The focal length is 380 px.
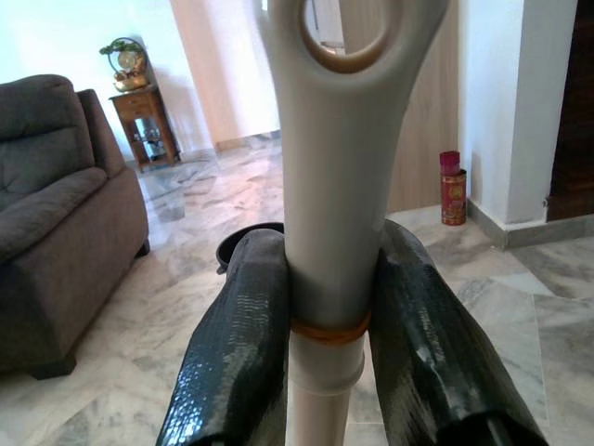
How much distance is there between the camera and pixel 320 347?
0.287 ft

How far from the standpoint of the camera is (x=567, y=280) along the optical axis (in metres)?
1.18

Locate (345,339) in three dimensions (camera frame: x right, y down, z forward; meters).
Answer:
(0.011, 0.026, 0.085)

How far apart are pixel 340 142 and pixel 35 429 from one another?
4.647 feet

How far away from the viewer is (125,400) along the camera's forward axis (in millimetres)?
1115

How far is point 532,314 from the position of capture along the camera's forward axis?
1093 millimetres

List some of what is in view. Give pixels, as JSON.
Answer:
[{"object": "grey sofa", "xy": [56, 233]}]

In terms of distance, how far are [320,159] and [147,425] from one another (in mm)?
1194

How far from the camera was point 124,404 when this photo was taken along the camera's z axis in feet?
3.63

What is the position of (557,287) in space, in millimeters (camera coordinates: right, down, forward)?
(802, 198, 1163)

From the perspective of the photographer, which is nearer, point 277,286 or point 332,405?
point 277,286

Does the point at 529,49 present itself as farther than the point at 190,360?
Yes

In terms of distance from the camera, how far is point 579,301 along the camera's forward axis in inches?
43.24

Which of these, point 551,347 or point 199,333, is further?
point 551,347

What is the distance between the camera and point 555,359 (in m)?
0.96

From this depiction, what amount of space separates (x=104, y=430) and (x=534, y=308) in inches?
50.16

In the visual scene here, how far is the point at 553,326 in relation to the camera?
104.2cm

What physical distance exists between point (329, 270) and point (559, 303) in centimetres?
130.1
